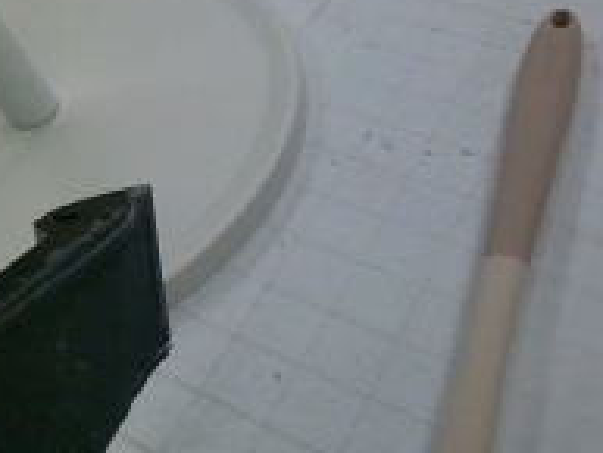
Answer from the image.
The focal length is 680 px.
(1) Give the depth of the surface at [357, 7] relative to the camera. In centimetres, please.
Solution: about 30.5 centimetres
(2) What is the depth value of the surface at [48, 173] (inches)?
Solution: about 10.3 inches
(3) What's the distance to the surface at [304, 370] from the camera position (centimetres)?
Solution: about 21.1 centimetres
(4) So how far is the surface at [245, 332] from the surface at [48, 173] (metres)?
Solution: about 0.099 metres
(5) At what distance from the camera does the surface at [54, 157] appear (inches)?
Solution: about 10.5 inches
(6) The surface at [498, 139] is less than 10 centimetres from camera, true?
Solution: nope
